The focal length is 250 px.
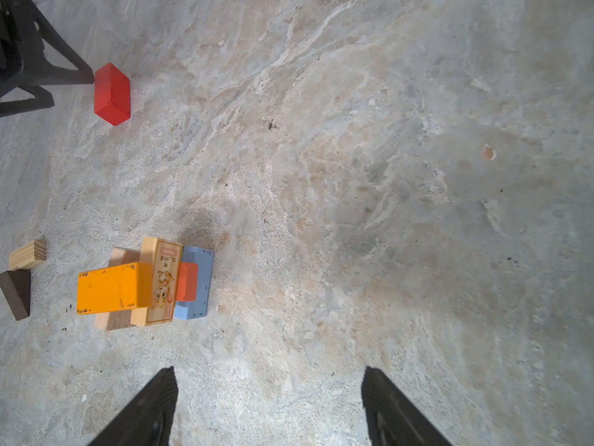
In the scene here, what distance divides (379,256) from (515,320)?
87 mm

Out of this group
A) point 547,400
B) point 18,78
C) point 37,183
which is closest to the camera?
point 547,400

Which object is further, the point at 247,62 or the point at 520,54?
the point at 247,62

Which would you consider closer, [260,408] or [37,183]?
[260,408]

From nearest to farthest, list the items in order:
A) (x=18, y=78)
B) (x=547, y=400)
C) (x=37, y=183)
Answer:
(x=547, y=400) → (x=18, y=78) → (x=37, y=183)

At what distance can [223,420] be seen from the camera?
0.668ft

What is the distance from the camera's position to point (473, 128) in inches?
8.10

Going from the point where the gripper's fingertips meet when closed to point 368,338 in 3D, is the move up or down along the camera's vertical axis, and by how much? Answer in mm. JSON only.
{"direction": "down", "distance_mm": 25}

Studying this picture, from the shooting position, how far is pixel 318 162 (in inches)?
9.16

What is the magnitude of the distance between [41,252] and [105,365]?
192 mm

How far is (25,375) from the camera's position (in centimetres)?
27.8

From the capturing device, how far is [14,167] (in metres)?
0.380

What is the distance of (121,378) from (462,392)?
0.309 metres

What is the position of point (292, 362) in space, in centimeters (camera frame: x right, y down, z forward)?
(-0.5, 10.7, 20.0)

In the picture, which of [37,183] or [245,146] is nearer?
[245,146]

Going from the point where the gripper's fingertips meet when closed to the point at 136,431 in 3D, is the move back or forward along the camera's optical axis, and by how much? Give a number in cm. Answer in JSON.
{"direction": "back", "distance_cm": 3.2}

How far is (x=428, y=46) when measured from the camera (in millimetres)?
229

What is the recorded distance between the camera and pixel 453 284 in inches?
7.31

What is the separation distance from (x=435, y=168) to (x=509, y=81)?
2.87 inches

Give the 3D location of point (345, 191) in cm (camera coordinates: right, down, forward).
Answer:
(3.9, -2.4, 22.0)

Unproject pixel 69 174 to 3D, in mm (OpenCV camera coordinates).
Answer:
(-333, -66, 333)

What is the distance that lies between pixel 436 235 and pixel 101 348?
0.351 m

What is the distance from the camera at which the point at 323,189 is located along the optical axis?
226 millimetres

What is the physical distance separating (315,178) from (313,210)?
2.8 centimetres

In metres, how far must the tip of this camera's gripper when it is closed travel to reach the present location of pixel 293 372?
0.123

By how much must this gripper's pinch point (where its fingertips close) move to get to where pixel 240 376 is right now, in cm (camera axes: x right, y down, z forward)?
(-3.8, 7.0, 11.8)

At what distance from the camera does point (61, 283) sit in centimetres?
29.3
